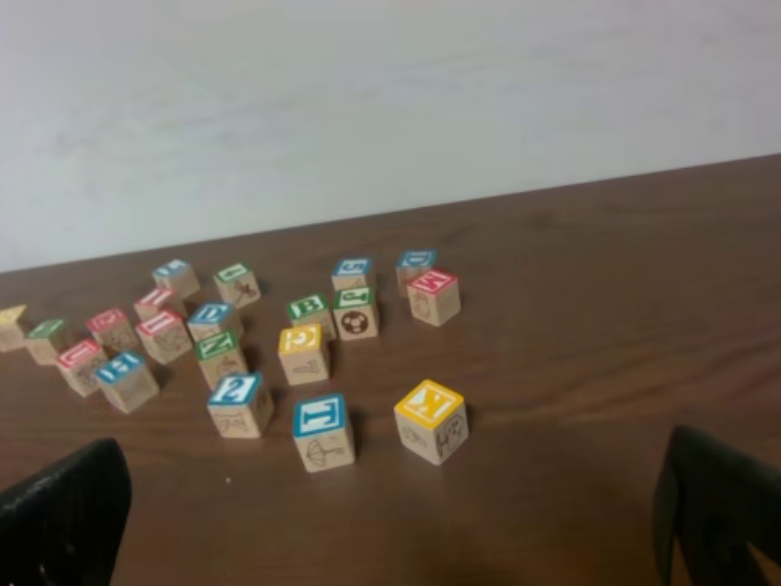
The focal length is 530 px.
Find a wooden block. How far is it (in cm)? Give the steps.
Position in the image: (430, 409)
Endpoints: (406, 447), (459, 394)
Size in the image = sqrt((459 - 406)^2 + (447 - 394)^2) = 75 px
Real size: about 4.5 cm
Depth = focal length * real size / size in the image = 530 * 4.5 / 75 = 31.8 cm
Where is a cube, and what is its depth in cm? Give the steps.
Position in the image: (238, 401)
Endpoints: (209, 405), (272, 405)
Size in the image = 272 - 209 = 63 px
Real size: about 4.1 cm
Depth = focal length * real size / size in the image = 530 * 4.1 / 63 = 34.5 cm
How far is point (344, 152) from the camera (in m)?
0.59
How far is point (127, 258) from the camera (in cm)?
65.4
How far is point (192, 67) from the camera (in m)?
0.55
